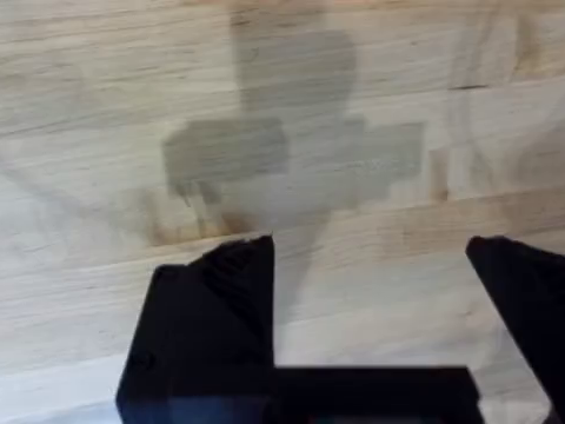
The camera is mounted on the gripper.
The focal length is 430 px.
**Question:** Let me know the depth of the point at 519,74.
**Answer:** 32.5 cm

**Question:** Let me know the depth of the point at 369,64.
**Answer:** 29.9 cm

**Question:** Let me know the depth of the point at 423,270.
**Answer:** 37.6 cm

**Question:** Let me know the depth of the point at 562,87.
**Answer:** 33.7 cm

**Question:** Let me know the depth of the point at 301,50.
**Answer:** 28.6 cm

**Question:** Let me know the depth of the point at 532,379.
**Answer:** 46.3 cm

